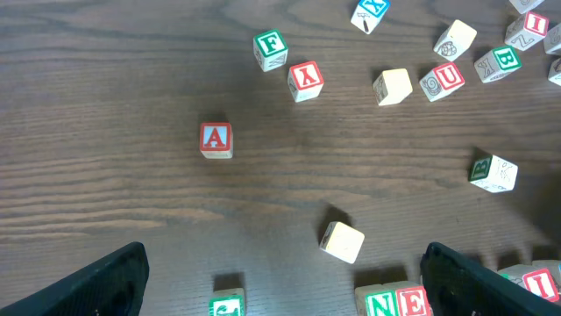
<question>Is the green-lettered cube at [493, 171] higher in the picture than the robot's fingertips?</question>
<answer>yes</answer>
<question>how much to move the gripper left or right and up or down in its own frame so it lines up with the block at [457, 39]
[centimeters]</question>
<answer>right 21.2 cm and up 5.2 cm</answer>
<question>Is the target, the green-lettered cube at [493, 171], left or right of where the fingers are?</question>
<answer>right</answer>
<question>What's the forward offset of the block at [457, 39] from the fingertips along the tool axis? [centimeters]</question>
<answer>approximately 30.0 cm</answer>
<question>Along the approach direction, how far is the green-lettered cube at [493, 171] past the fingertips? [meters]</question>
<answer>approximately 0.196 m</answer>
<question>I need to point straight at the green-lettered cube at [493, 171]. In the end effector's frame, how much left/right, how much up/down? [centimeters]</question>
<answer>right 22.8 cm and down 7.4 cm</answer>
